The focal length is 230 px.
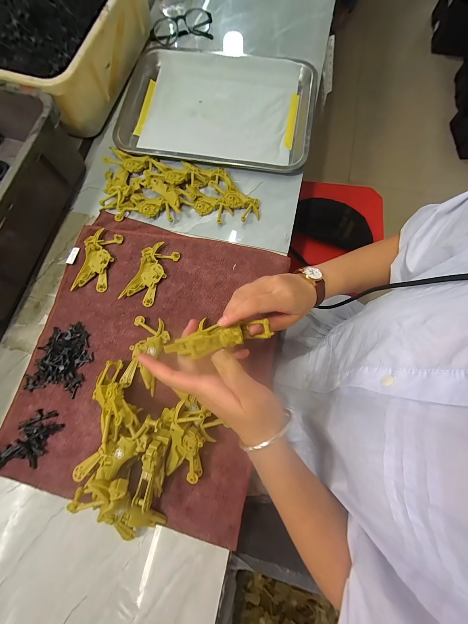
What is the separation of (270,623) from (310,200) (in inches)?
40.77

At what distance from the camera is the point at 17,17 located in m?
0.398

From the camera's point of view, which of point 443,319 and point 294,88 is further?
point 294,88

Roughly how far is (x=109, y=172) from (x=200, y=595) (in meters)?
0.623

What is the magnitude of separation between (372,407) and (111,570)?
359 mm

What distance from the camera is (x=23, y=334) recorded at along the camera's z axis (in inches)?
13.65

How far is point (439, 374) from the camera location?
17.3 cm

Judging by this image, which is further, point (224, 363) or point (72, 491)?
point (72, 491)

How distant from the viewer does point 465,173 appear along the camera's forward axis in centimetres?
129.1

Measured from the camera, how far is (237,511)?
0.284 metres

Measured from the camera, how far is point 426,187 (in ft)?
4.345

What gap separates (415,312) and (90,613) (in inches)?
19.12

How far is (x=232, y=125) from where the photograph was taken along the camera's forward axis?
0.434 metres

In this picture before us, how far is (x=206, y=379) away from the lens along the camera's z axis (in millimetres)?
205

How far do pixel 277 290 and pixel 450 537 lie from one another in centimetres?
20.6

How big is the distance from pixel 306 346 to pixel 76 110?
546mm

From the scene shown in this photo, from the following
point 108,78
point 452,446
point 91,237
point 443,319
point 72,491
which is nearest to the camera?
point 452,446

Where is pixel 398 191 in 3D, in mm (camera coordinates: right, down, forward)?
(973, -717, 1358)

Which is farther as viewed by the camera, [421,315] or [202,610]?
[202,610]

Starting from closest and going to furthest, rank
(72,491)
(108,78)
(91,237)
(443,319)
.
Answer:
1. (443,319)
2. (72,491)
3. (91,237)
4. (108,78)

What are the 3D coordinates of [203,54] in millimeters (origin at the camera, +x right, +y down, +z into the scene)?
(-60, -511, 454)

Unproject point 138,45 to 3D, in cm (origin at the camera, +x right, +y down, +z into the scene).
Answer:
(-19.0, -53.0, 45.4)

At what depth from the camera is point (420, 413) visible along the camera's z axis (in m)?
0.172
